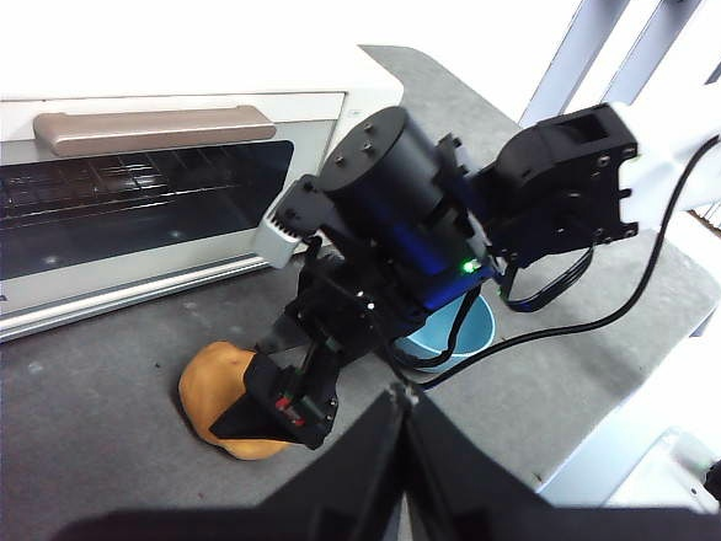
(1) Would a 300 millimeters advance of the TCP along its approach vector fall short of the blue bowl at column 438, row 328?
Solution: yes
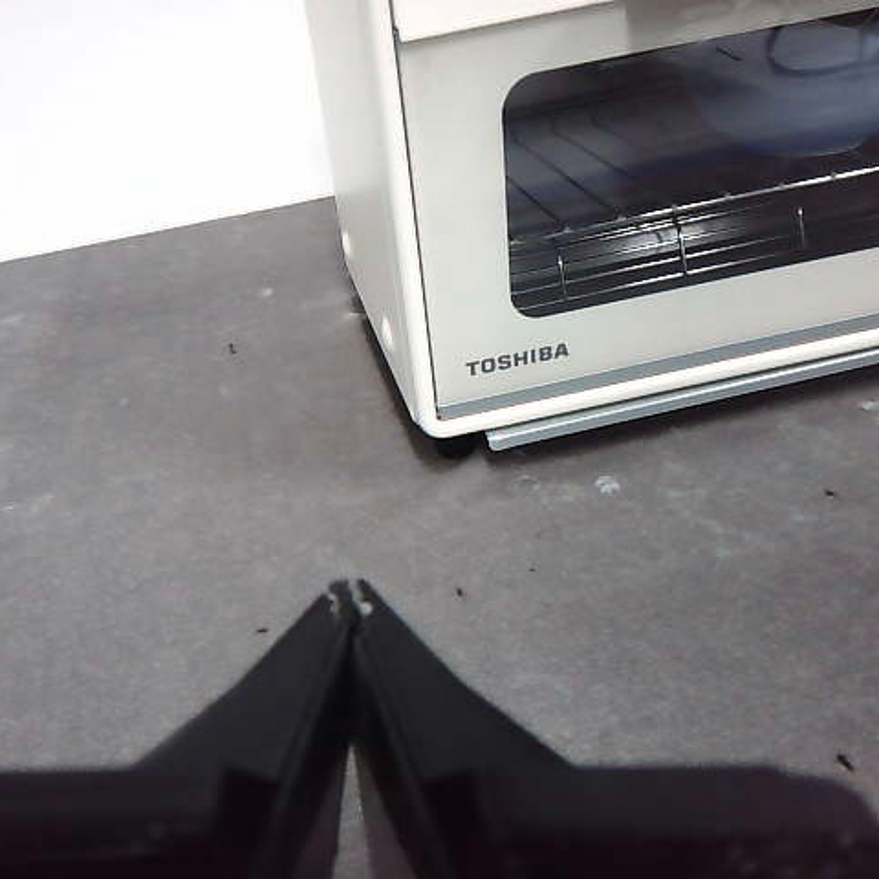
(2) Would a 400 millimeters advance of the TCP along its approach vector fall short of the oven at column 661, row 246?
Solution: no
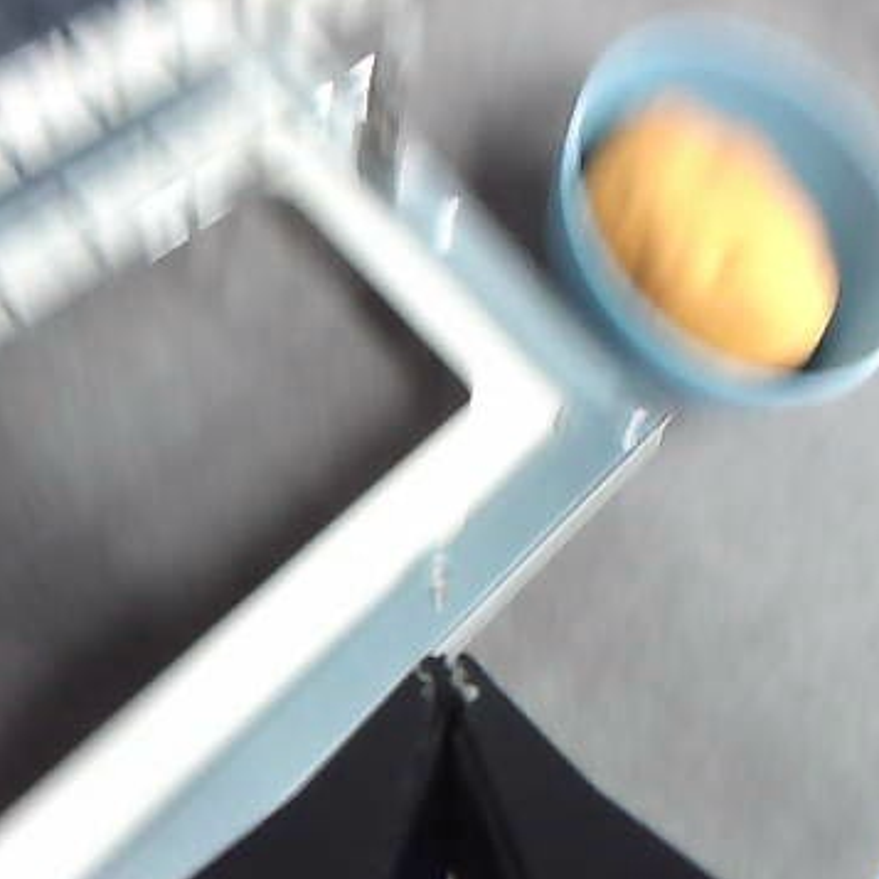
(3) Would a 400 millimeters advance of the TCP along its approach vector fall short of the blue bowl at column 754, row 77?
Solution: no
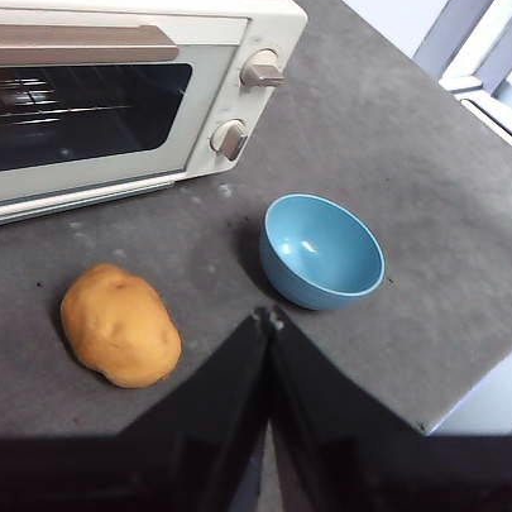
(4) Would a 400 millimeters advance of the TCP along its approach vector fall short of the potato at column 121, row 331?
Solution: no
